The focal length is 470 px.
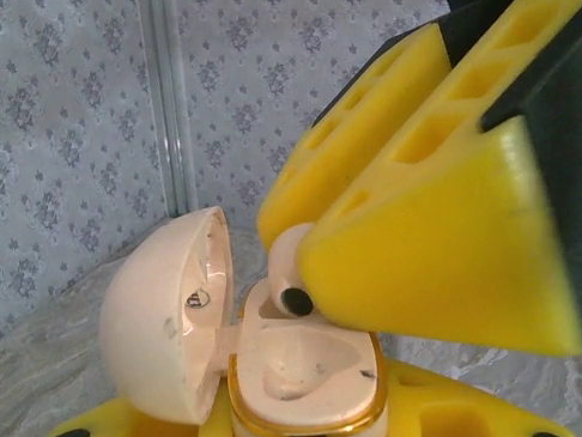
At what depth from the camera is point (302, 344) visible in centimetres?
7.1

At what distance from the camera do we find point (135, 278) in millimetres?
61

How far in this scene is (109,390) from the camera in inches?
18.05

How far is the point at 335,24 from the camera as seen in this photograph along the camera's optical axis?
64.5cm

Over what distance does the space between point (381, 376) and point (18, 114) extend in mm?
596

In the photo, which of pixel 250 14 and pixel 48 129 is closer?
pixel 48 129

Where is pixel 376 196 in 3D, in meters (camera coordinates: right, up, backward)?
(0.012, 0.003, -0.067)

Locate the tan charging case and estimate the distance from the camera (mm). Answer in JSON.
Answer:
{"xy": [303, 400], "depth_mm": 60}

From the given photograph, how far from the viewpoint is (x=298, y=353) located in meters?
0.070

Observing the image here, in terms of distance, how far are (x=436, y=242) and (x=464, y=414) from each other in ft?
0.087

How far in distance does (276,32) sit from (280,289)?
663 millimetres

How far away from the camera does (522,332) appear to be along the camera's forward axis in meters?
0.064

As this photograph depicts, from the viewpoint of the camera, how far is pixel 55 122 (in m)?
0.592

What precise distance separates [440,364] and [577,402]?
12.6 centimetres

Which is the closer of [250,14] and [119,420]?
[119,420]

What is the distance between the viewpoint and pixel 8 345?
0.521 meters

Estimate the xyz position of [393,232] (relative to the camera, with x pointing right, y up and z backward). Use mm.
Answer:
(14, -2, -65)

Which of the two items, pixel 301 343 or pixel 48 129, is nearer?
pixel 301 343
